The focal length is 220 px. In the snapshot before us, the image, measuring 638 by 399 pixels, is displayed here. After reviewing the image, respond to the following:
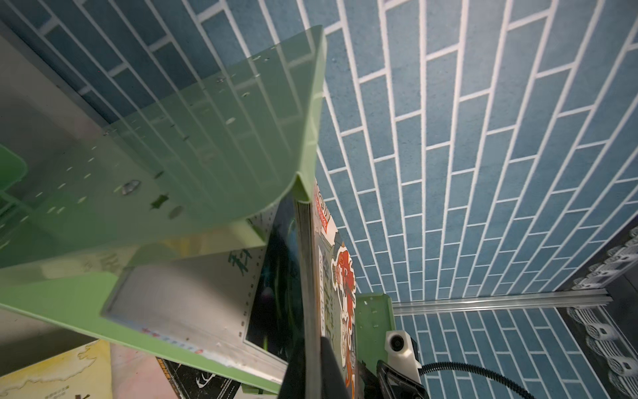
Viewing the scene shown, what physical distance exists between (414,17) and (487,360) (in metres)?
0.860

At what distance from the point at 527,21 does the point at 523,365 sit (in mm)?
813

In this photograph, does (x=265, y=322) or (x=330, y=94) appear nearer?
(x=265, y=322)

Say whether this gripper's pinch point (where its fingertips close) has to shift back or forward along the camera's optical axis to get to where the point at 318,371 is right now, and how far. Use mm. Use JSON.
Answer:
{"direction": "back", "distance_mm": 23}

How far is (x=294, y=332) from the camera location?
8.20 inches

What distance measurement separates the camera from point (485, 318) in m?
0.738

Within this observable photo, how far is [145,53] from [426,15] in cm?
34.8

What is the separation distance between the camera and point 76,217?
11.2 centimetres

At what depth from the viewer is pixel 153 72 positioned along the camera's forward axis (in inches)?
12.26

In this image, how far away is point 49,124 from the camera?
0.290m

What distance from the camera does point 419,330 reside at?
78.6cm

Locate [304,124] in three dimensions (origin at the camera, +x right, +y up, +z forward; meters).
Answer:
(-0.002, 0.033, 0.083)

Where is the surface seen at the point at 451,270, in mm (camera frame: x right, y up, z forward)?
(402, -139, 636)

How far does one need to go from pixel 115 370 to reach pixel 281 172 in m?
0.411

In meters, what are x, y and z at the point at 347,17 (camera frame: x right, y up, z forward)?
(0.041, 0.207, 0.247)

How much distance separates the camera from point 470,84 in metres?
0.290

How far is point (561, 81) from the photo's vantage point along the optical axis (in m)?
0.278

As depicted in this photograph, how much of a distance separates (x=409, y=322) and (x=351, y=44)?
32.94 inches

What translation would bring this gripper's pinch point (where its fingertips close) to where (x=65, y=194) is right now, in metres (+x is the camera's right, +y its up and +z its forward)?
(-0.162, 0.067, 0.054)

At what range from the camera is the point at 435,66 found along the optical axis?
279mm

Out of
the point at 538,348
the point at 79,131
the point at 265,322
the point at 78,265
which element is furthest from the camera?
the point at 538,348

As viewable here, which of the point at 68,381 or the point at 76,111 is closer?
the point at 68,381

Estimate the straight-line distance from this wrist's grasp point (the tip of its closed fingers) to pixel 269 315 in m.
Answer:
0.090

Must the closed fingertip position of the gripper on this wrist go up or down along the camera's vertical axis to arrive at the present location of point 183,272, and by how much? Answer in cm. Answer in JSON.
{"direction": "up", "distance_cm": 2.6}

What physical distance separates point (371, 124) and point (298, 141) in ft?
0.989

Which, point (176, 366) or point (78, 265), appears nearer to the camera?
point (78, 265)

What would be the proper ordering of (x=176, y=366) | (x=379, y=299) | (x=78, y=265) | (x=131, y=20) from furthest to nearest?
(x=379, y=299), (x=176, y=366), (x=131, y=20), (x=78, y=265)
